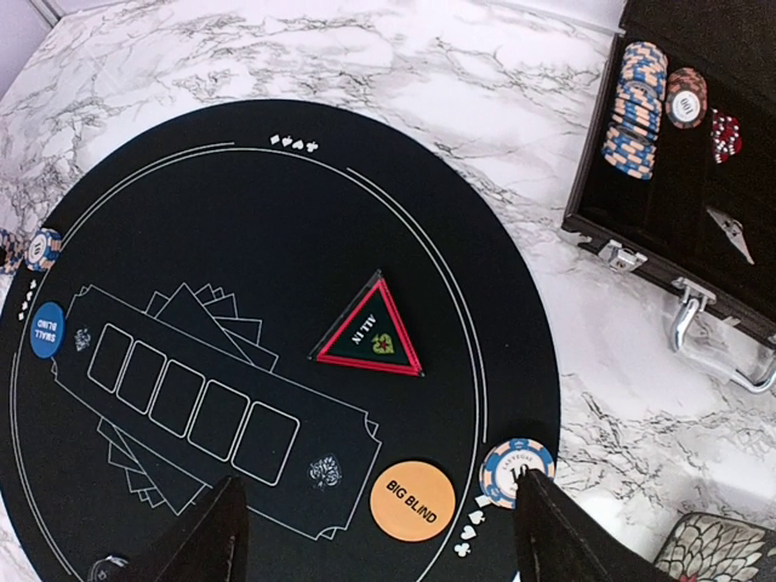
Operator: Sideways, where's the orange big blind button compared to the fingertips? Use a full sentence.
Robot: I need to move sideways to line up with the orange big blind button, and the move is 0.8 inches right.
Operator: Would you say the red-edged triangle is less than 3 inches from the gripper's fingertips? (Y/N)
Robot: N
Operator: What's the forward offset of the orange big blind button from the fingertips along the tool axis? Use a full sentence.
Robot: In the pointing direction, the distance still to close between the jaws and the orange big blind button is 3.3 inches.
